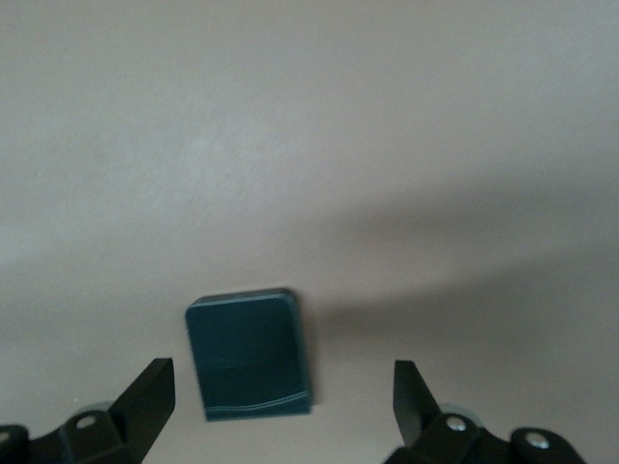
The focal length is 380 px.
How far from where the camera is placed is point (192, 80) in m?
0.234

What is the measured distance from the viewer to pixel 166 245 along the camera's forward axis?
24.9 cm

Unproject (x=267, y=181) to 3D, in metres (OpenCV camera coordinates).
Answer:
(-0.028, -0.033, 0.238)

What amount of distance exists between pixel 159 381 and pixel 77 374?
0.180m

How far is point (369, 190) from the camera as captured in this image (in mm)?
234

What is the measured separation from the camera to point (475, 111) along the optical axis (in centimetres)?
22.2

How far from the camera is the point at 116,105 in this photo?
0.239 m

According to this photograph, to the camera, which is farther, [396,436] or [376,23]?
[396,436]

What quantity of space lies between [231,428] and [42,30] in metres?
0.293

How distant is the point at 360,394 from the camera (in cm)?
25.3

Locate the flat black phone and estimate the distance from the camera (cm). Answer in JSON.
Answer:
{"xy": [250, 356], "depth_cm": 23.9}

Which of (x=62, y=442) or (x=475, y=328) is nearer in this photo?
(x=62, y=442)

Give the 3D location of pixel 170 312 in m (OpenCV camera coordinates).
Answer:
(-0.097, 0.054, 0.255)

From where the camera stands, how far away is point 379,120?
0.228 metres

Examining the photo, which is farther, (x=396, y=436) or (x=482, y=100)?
(x=396, y=436)

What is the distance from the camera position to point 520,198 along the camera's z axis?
227mm

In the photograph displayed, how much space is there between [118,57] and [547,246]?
294 mm

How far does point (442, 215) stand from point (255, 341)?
0.142 m
